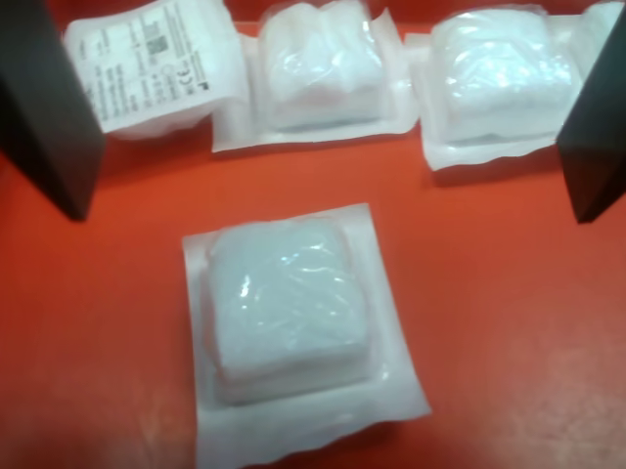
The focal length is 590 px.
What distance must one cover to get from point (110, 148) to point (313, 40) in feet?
0.314

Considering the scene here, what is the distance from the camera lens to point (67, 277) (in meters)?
0.221

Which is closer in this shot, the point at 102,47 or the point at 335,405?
the point at 335,405

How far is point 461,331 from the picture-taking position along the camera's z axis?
20.3 cm

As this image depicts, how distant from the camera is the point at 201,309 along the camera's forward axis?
19.0 centimetres

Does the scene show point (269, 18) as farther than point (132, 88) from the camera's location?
Yes

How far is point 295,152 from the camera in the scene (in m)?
0.247

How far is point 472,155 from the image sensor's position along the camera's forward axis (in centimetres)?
23.4

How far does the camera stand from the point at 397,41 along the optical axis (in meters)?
0.268

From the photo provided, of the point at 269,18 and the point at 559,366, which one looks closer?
the point at 559,366

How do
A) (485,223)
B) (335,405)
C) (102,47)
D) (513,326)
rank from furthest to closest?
(102,47), (485,223), (513,326), (335,405)

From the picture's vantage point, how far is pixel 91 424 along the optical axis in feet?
0.630

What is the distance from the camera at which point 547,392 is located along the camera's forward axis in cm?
19.2

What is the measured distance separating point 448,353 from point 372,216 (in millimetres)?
59

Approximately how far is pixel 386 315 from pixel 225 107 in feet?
0.370

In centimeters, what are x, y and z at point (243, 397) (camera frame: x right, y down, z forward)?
(-2.2, 5.2, 18.3)

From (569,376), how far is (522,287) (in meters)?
0.033

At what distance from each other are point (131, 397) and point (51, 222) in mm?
81

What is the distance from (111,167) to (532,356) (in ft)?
0.578

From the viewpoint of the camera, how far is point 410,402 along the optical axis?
0.179 m

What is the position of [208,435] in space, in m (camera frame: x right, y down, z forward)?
(-0.032, 0.063, 0.183)

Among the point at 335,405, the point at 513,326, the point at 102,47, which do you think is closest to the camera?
the point at 335,405

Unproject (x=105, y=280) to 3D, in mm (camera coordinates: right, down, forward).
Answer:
(-76, 19, 219)
